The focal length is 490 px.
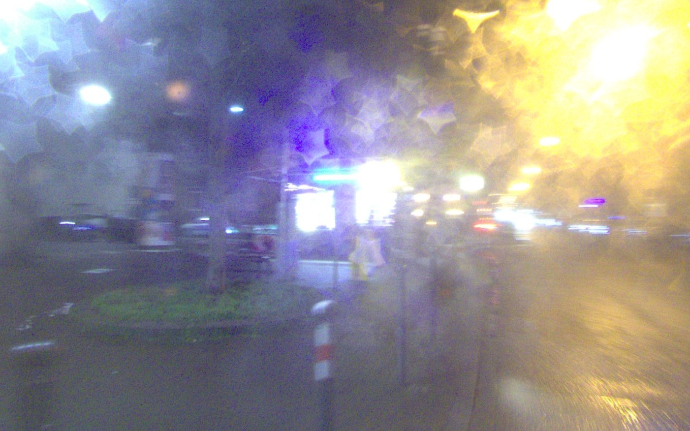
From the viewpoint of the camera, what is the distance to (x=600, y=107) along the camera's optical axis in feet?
227

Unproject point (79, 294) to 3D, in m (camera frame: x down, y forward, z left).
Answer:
(1.35, 8.35, 4.71)

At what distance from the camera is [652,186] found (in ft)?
152

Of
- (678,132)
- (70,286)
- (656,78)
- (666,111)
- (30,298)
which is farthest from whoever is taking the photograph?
(656,78)

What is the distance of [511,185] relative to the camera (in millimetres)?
72091

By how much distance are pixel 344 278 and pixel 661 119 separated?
4327 cm

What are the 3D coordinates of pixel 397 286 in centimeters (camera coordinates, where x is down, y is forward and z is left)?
(135, 977, -102)

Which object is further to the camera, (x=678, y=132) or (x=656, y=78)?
(x=656, y=78)

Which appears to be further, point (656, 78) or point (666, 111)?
point (656, 78)

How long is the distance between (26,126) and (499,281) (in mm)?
12774

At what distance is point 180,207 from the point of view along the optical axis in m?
38.4

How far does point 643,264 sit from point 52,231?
27.6 metres

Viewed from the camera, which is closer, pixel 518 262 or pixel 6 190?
pixel 6 190

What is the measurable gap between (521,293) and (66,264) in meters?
11.1

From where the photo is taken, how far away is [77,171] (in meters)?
41.7

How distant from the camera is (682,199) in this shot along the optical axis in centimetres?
3870

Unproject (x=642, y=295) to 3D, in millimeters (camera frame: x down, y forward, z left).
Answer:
(1411, 9554, -5466)

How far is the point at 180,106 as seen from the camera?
9.96 m

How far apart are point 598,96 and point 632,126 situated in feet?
67.4

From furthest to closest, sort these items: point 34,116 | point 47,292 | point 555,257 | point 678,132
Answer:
1. point 678,132
2. point 555,257
3. point 34,116
4. point 47,292

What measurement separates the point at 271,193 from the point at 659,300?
96.8 feet

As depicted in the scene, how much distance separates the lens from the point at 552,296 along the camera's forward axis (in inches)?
373

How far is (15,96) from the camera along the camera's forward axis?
40.0ft
